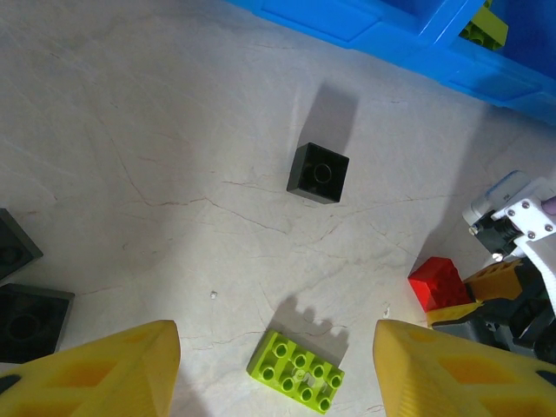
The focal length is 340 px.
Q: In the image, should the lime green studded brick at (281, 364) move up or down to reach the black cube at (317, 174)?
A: up
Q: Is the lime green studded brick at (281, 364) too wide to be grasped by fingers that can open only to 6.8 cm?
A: nope
